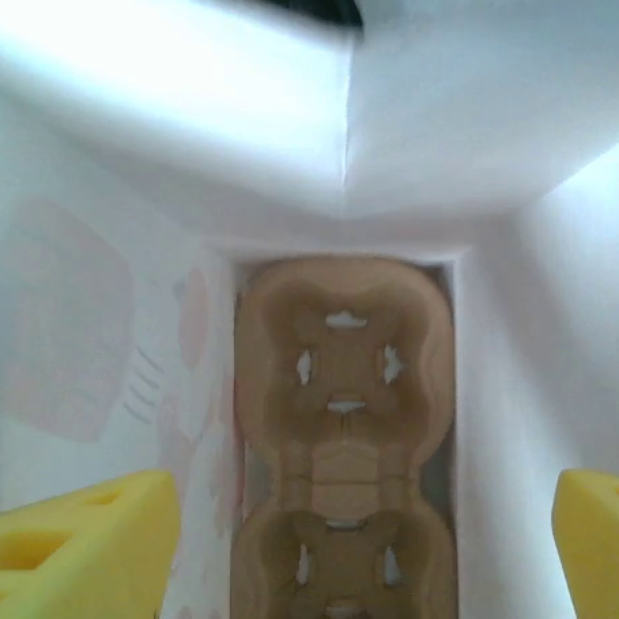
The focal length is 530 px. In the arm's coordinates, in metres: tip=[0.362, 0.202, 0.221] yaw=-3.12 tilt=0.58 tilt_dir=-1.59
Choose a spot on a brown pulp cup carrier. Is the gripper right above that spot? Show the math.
Brown pulp cup carrier: pixel (344, 429)
Where the gripper would land: (353, 408)
Error right in the image ≈ -0.004 m
Error up in the image ≈ -0.009 m
Image right, in the arm's axes = (cos(yaw), sin(yaw)) = (cos(-3.12), sin(-3.12)) = (-1.000, -0.022)
Image up, in the arm's axes = (-sin(yaw), cos(yaw)) = (0.022, -1.000)
Move = error right × image right + error up × image up = -0.004 × (-1.000, -0.022) + (-0.009) × (0.022, -1.000) = (0.004, 0.009) m
Target = tip + move = (0.362, 0.202) + (0.004, 0.009) = (0.366, 0.211) m
Length of the move = √(0.004² + 0.009²) = 0.010 m
Lined up (within 0.02 m)? 0.010 < 0.02, so yes
